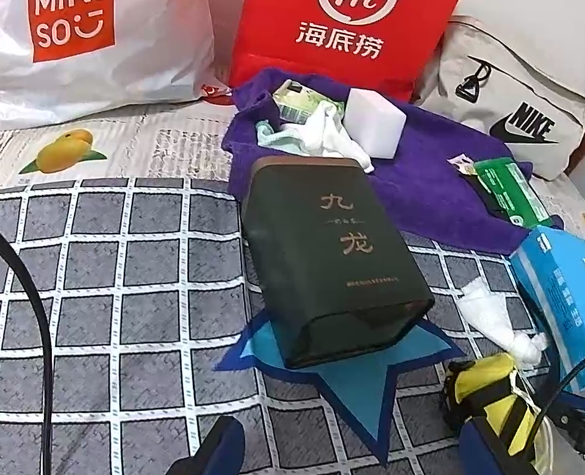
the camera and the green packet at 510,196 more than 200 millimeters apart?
Yep.
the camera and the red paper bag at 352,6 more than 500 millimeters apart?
Nope.
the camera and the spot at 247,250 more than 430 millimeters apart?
Nope.
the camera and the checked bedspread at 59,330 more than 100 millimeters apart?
Yep.
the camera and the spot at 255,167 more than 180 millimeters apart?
Yep.
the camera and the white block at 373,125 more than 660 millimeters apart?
Nope.
